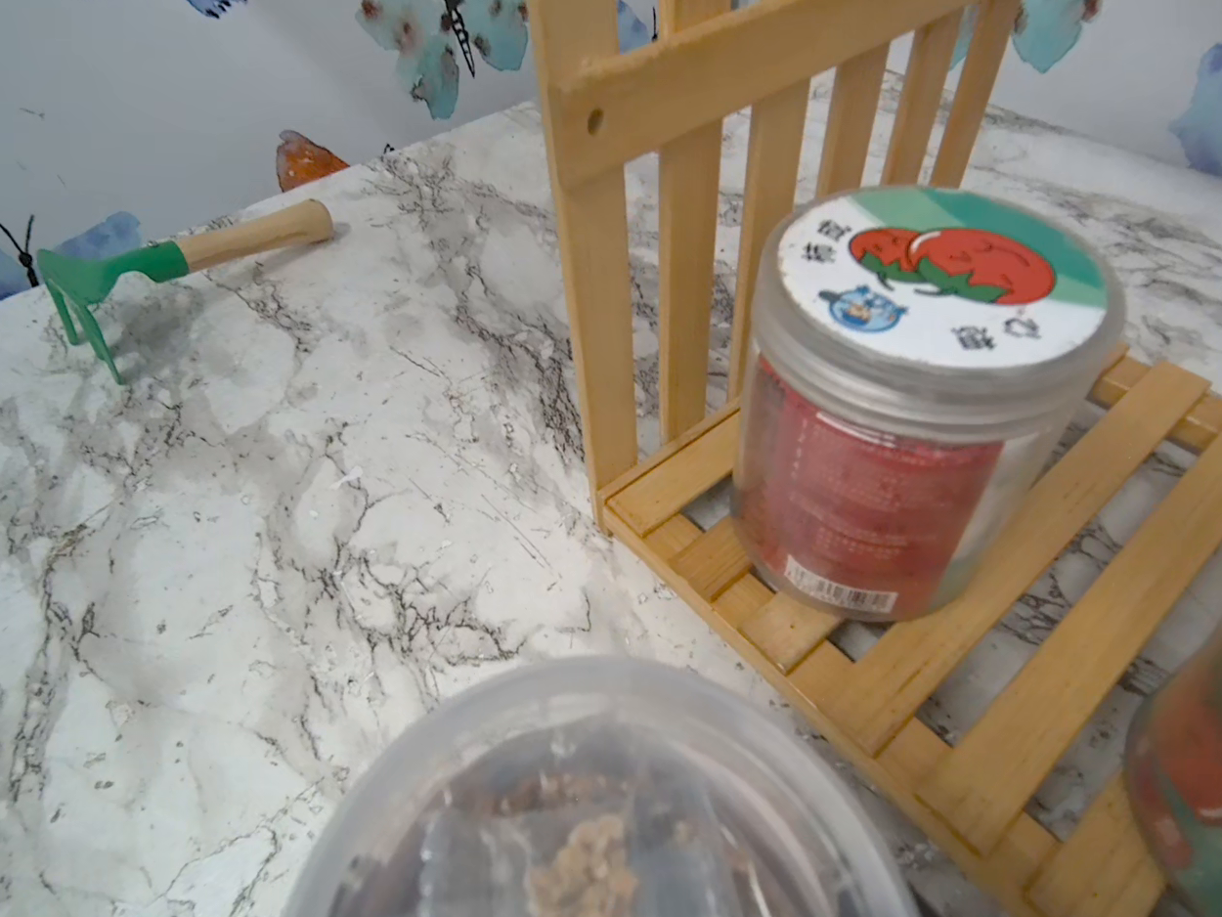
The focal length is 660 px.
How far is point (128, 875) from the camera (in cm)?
19.4
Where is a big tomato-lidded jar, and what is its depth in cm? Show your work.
Position in the image: (940, 314)
Endpoints: (754, 308), (1034, 477)
Span in the image = sqrt((1034 - 754)**2 + (477 - 308)**2) = 327 px
Physical span ~ 7.8 cm
Distance = focal length * physical span / span in the image = 660 * 7.8 / 327 = 15.7 cm
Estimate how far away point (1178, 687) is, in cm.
16.0
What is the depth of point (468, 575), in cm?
24.9
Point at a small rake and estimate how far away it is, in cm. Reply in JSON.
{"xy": [80, 281], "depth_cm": 32.3}
